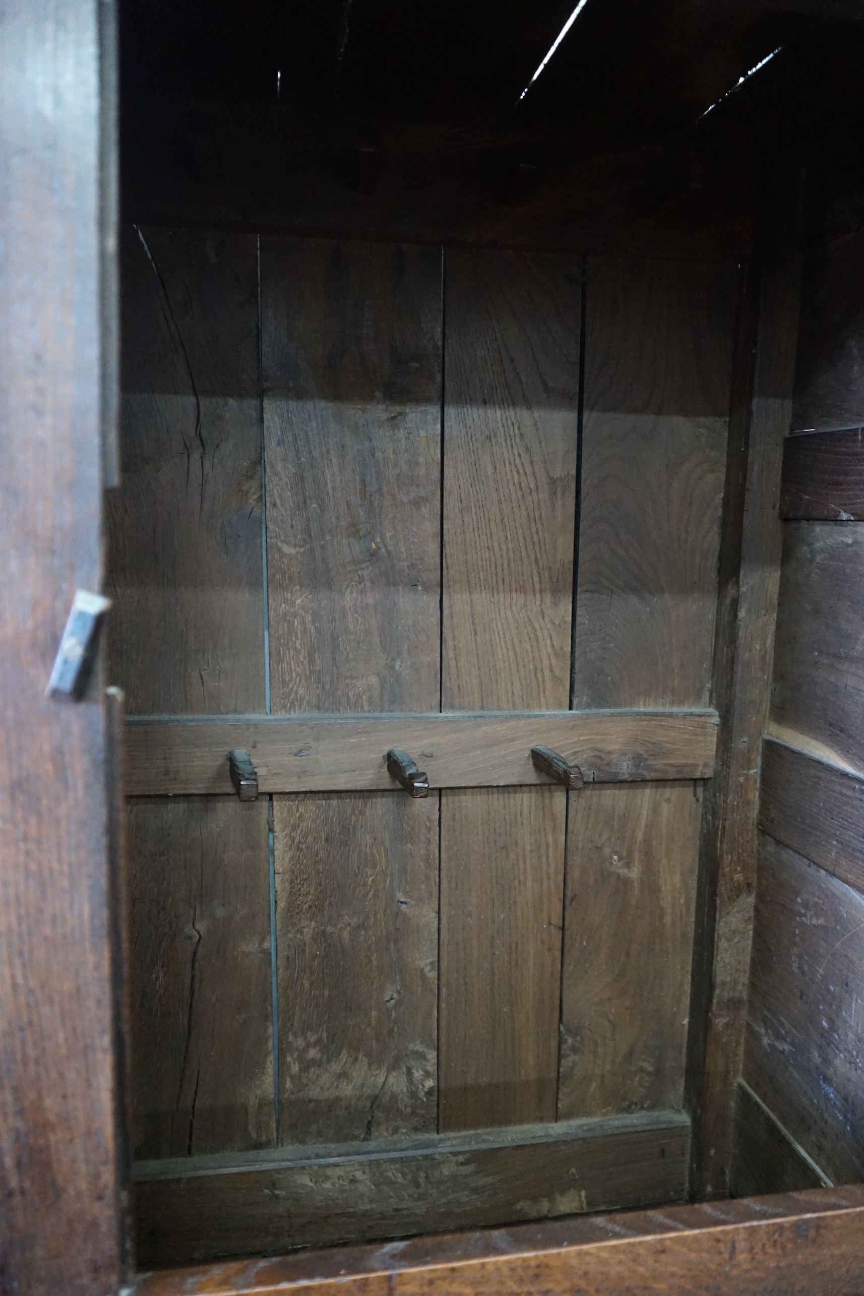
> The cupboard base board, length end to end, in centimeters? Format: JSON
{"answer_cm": 71}
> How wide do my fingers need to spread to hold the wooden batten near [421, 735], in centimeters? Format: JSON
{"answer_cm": 9}
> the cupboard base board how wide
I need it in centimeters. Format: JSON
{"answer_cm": 12}
